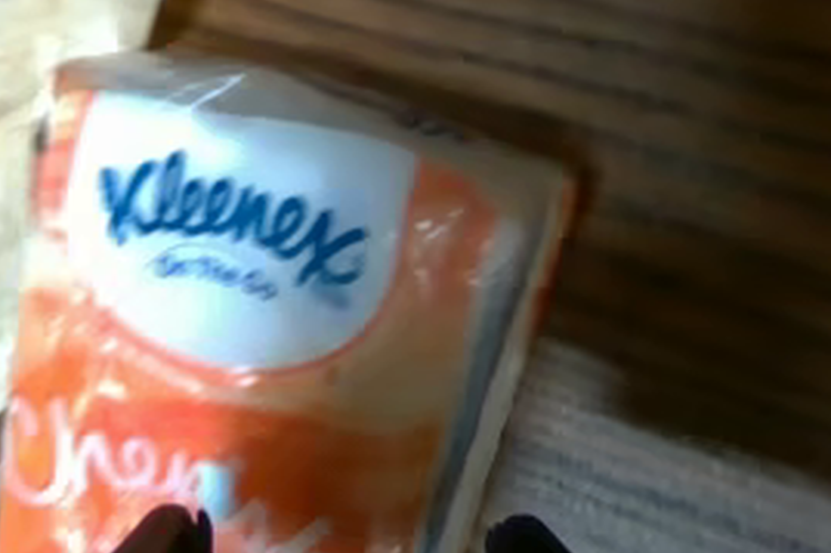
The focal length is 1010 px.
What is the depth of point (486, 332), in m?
0.09
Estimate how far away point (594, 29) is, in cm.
10.3
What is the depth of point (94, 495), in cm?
10.7
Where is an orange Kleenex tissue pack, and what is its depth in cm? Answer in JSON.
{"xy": [291, 251], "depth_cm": 9.1}
